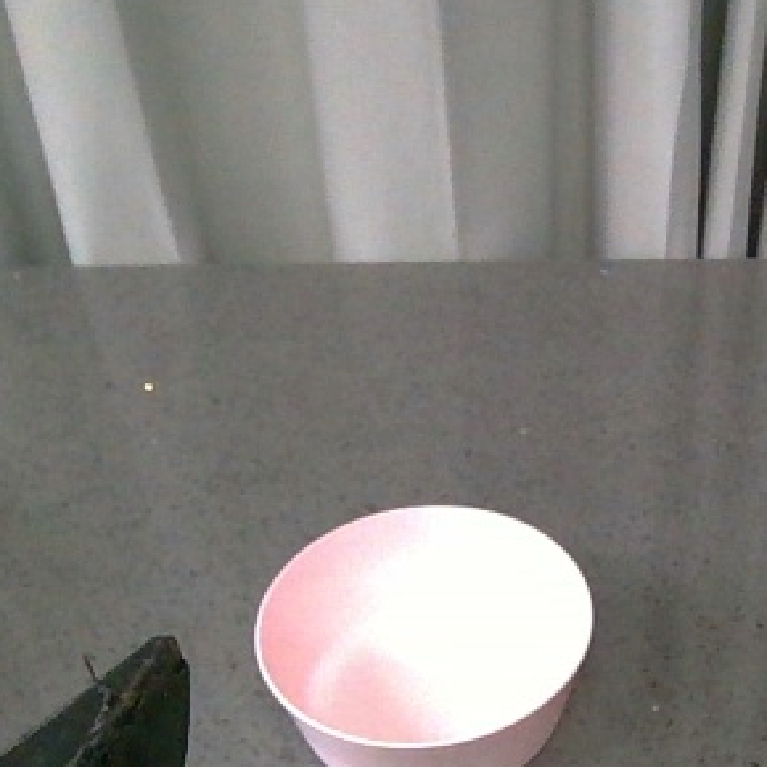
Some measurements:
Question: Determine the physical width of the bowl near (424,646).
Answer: About 121 millimeters

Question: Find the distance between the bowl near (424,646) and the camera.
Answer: About 427 millimeters

